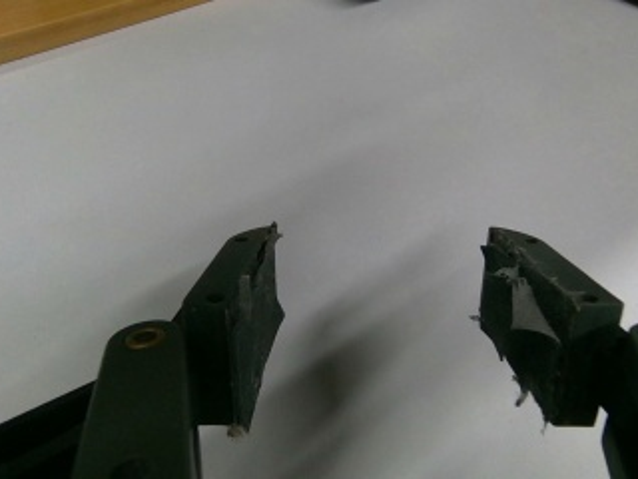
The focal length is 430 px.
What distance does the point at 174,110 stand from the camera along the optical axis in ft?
0.523

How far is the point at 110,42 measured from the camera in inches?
6.62

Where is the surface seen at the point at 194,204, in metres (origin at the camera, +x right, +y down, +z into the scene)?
(-0.041, -0.012, 0.146)

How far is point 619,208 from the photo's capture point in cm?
16.3

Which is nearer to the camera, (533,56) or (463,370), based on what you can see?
(463,370)

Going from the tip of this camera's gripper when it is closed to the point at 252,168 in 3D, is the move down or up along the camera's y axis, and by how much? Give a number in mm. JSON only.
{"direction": "up", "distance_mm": 32}

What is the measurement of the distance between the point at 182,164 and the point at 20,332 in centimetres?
6.8

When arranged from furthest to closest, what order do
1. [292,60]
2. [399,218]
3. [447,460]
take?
[292,60]
[399,218]
[447,460]

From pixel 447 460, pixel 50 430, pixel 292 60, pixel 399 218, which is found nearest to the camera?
pixel 50 430

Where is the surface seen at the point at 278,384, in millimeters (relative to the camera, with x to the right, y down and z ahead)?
(-12, 42, 126)

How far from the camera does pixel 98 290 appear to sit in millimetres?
132

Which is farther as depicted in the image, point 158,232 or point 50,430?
point 158,232

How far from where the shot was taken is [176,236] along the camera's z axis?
0.141 meters

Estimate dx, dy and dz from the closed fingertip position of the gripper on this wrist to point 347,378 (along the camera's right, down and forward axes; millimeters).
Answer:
(-8, 34, 16)

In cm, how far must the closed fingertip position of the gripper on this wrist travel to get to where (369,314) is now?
2.9

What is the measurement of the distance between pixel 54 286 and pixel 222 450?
0.068 meters

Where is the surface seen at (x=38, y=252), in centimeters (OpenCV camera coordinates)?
(-8.4, 0.4, 13.5)

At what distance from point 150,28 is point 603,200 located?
0.190 meters

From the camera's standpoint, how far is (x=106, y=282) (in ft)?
0.437

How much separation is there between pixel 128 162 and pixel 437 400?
12.6cm

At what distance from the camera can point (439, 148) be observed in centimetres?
16.5

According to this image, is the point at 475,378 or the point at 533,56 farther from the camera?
the point at 533,56

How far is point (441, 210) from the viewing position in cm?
15.4

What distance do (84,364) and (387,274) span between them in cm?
9.3

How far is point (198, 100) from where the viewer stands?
0.162 metres

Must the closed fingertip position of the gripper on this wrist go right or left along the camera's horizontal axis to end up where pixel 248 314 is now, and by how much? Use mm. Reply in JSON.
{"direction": "left", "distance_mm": 29}

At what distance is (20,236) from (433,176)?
5.40 inches
